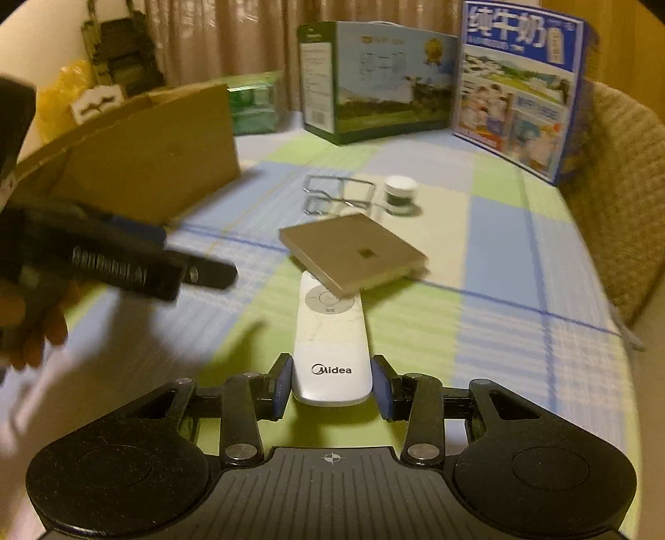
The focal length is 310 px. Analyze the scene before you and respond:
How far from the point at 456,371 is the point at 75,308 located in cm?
32.1

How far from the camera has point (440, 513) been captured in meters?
0.04

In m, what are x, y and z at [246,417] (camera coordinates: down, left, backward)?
(0.033, 0.022, -0.072)

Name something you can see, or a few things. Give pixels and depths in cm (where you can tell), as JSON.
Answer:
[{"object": "white Midea remote", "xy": [331, 332], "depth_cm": 15.4}, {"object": "small white-lidded jar", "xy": [400, 189], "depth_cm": 28.2}, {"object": "wire rack", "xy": [339, 195]}, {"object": "flat tan box", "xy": [353, 254], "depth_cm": 20.9}, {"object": "open cardboard carton", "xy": [141, 166], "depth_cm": 25.4}]

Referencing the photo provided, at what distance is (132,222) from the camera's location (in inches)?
7.98

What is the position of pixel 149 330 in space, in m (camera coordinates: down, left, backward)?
(0.032, 0.137, -0.204)

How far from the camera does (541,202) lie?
0.34 metres

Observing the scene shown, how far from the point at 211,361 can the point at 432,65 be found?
0.56 m

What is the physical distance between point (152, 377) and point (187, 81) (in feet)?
6.27

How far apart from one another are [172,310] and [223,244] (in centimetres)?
8.4

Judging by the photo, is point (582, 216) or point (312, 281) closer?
point (312, 281)

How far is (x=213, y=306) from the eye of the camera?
0.726 ft

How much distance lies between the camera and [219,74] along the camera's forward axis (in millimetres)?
1331

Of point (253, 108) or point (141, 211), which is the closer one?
point (141, 211)

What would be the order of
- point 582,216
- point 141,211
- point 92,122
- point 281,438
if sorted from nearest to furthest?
point 281,438 < point 141,211 < point 92,122 < point 582,216

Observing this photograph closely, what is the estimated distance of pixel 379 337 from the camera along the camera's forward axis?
0.20 metres

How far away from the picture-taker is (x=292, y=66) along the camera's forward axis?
3.841 feet

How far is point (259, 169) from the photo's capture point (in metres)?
0.40
